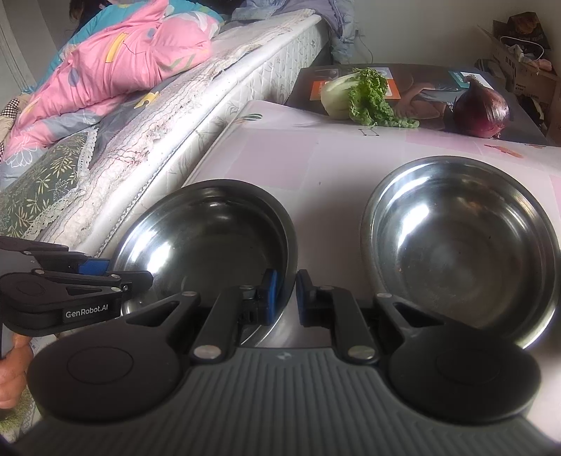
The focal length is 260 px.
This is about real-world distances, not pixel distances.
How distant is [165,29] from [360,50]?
1183mm

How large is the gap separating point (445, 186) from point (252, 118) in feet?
1.070

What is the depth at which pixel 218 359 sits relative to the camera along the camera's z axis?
0.055 m

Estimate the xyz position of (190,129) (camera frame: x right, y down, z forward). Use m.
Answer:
(-0.174, -0.159, 0.451)

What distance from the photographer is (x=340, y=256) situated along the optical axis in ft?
0.717

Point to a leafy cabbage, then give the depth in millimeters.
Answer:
[357,94], 367 millimeters

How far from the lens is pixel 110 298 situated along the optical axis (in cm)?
14.6

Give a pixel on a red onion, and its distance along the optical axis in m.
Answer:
[482,108], 0.291 m

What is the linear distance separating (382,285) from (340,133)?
0.755 ft

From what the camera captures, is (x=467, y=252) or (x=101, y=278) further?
(x=467, y=252)

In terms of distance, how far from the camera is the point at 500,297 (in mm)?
145

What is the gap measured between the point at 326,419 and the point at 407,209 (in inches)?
7.37

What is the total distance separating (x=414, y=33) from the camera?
1.083 metres

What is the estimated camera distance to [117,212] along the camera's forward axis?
336 mm

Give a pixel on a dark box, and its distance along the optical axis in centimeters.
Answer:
(420, 94), 44.8 centimeters

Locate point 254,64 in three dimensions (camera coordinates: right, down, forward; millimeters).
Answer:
(-75, -380, 584)

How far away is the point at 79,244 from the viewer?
0.892ft

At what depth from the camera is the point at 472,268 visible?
0.555 ft

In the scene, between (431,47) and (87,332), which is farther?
(431,47)

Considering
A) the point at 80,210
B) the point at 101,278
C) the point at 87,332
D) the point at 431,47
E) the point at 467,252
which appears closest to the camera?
the point at 87,332
